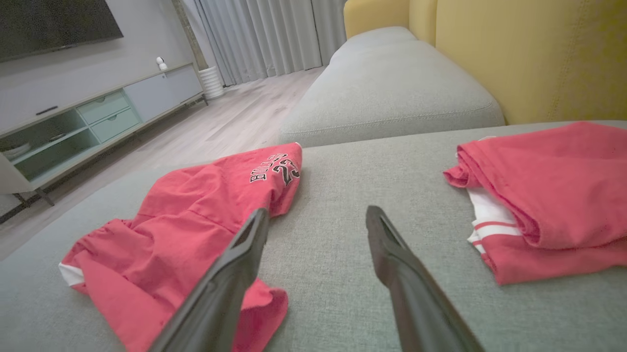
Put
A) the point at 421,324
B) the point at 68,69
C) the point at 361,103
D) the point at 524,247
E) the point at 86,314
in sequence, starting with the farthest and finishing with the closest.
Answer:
the point at 68,69, the point at 361,103, the point at 86,314, the point at 524,247, the point at 421,324

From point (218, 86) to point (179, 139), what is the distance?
1.555 meters

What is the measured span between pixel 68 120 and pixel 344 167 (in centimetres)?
233.6

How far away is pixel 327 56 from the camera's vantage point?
3.443 meters

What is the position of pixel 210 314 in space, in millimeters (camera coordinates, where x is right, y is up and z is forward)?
(-27, -31, 62)

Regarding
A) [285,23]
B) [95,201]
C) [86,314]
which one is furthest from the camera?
[285,23]

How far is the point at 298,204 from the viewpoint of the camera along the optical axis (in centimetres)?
28.3

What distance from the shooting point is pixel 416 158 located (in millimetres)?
315

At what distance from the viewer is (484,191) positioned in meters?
0.223

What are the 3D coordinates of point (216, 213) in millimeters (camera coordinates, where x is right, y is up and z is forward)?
(-102, -19, 252)

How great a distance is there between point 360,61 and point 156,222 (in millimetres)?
1074

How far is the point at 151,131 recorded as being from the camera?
8.322ft

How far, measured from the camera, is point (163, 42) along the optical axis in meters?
2.806

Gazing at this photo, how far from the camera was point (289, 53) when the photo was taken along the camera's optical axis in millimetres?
3517

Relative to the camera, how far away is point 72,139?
1.715 m

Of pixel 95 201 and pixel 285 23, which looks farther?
pixel 285 23

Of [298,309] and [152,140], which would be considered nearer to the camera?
[298,309]

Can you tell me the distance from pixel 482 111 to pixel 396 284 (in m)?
0.600

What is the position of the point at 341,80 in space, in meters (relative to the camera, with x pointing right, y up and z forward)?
(0.097, 0.402, 0.842)

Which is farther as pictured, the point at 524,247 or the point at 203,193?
the point at 203,193

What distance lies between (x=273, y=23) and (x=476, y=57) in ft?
11.329

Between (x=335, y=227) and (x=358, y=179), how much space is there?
0.086 metres

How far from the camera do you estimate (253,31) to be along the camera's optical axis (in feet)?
11.225
